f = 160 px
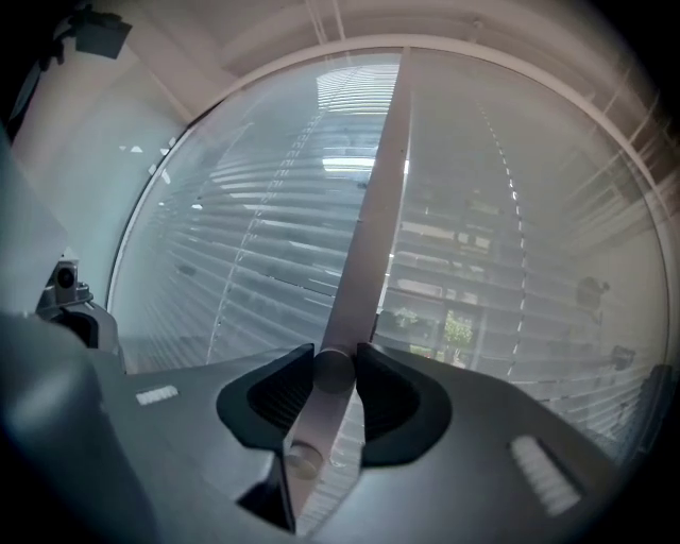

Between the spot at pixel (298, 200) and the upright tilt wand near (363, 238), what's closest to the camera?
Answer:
the upright tilt wand near (363, 238)
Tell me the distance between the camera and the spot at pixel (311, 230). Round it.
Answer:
18 centimeters
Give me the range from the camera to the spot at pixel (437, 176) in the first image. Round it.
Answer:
15 centimeters
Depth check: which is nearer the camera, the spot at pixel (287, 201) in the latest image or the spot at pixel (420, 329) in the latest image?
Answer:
the spot at pixel (420, 329) in the latest image
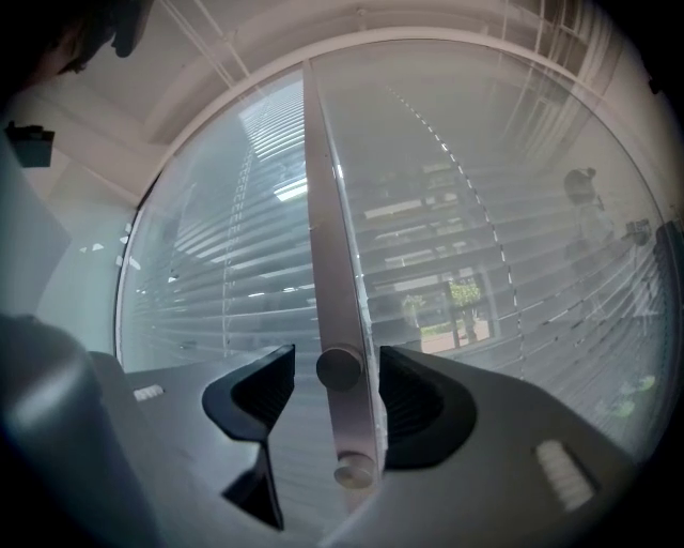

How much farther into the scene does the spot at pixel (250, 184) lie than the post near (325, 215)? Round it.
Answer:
11 centimeters
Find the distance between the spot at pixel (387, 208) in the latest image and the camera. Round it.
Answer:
16 centimeters
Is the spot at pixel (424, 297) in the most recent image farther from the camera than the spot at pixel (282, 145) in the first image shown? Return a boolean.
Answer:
false
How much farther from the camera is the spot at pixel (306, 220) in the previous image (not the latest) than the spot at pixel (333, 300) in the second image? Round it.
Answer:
7 centimeters
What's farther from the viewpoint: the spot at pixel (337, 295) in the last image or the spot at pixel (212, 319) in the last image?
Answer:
the spot at pixel (212, 319) in the last image
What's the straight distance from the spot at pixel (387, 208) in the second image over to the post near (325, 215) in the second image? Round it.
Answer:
7 centimeters
